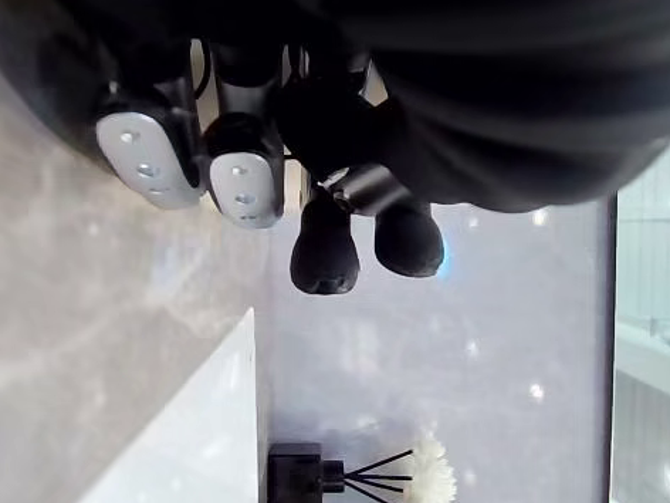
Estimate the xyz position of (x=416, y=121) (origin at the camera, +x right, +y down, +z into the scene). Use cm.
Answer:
(1.2, -2.0, 6.5)

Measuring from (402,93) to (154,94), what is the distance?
50 mm

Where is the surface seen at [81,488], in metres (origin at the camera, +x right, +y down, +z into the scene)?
(-0.058, 0.054, 0.096)

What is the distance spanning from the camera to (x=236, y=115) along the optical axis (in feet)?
0.303

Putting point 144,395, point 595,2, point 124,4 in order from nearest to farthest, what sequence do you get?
1. point 595,2
2. point 124,4
3. point 144,395

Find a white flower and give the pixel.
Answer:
[427,490]

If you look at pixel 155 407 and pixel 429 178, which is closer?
pixel 429 178

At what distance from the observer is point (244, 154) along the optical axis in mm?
90

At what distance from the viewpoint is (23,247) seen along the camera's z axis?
2.92 inches

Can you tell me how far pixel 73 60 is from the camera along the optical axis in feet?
0.280

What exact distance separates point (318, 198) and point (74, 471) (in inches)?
3.44

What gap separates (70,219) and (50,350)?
0.027 meters

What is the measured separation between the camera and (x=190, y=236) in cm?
15.5

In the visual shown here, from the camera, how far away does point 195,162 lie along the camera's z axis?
9.9 centimetres

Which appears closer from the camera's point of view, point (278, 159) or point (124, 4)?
point (124, 4)

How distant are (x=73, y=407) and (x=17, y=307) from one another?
30 mm

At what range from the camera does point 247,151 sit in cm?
9.0

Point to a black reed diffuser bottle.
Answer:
(294,479)

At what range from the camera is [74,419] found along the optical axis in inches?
3.63
